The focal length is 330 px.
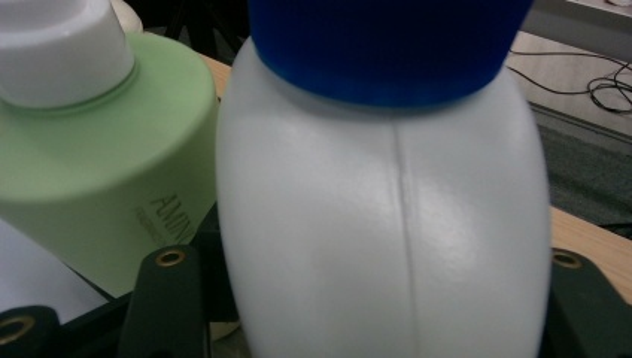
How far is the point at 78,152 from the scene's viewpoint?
8.4 cm

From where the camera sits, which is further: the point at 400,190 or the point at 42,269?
the point at 42,269

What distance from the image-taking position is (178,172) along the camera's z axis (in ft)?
0.324

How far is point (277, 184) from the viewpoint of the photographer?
64 mm

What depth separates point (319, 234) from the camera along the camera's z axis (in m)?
0.060

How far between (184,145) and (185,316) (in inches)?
2.08

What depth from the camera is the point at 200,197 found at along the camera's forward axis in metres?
0.112

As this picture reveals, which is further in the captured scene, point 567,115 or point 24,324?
point 567,115

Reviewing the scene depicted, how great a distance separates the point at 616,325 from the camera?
59 mm

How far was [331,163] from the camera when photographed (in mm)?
64

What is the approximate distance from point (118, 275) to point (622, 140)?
1.753 m

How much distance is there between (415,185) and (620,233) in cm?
136.5

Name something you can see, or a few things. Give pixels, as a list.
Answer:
- blue cap (391, 49)

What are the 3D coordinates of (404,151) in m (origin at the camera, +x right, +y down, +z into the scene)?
(0.018, -0.005, 0.064)

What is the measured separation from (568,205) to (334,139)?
1349 mm

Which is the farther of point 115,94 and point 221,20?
point 221,20

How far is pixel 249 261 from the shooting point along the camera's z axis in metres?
0.064

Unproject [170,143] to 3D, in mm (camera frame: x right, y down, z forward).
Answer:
(-42, -10, 93)
